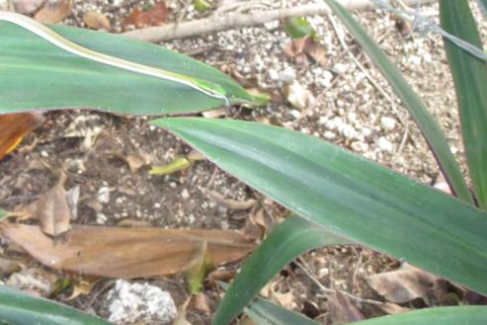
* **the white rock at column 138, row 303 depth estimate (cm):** 79.6
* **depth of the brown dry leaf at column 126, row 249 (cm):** 80.2
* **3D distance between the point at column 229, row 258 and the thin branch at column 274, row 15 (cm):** 24.1
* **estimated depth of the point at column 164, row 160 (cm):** 87.9
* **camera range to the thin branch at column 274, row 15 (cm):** 95.7
